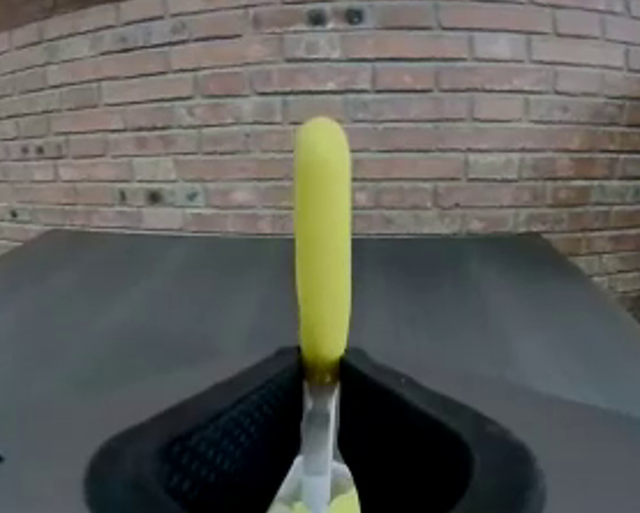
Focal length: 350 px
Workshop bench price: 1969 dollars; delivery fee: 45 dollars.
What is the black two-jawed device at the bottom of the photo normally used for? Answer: gripping and holding objects
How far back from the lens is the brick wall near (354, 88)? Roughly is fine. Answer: Around 60cm.
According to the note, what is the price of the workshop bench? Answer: The workshop bench costs 1969 dollars.
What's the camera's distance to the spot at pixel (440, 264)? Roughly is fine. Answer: Around 61cm.
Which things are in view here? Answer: yellow-handled tool, black gripper, dark grey surface, brick wall
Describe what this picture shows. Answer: A black gripper holds a tool with a yellow handle and a metal shaft over a dark grey surface, with a brick wall behind.
